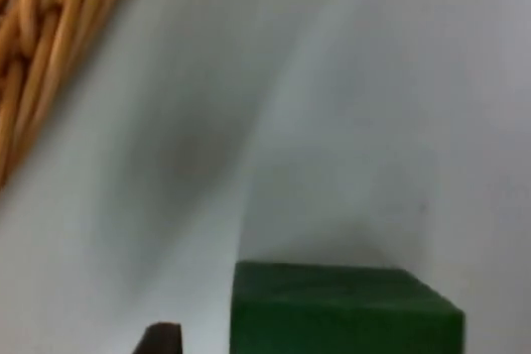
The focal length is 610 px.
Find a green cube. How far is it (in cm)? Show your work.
Pixel: (345, 345)
Opposite edges: (230, 342), (463, 346)
Apparent span = √((463 − 230)² + (346 − 342)²) = 233 px
Physical span ≈ 4.8 cm
Distance = focal length × physical span ÷ apparent span = 610 × 4.8 ÷ 233 = 12.6 cm
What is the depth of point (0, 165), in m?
0.119
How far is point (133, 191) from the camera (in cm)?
18.0
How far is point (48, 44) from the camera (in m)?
0.117
